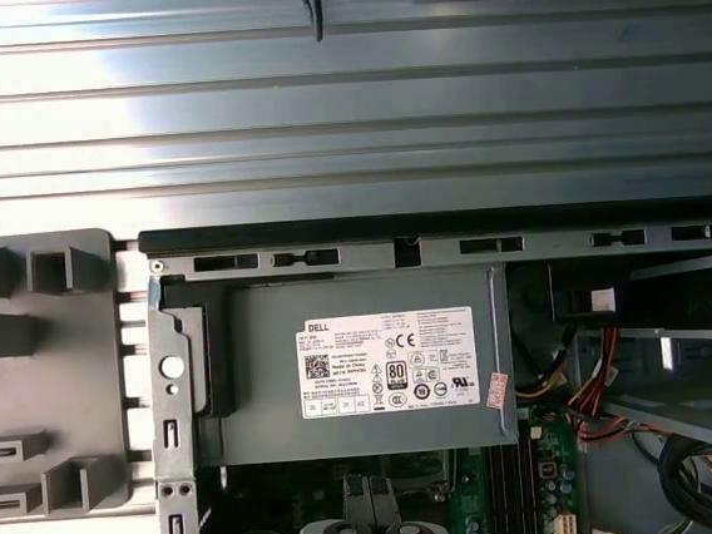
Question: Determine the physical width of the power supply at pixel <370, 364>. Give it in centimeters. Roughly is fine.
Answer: About 8 centimeters.

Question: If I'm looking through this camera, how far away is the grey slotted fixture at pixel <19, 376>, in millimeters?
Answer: About 365 millimeters.

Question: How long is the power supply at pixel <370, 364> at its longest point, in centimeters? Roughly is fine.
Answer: About 12 centimeters.

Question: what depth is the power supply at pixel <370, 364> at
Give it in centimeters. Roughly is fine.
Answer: About 22 centimeters.

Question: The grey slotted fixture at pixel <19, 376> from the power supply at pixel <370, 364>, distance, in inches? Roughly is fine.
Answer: About 11 inches.

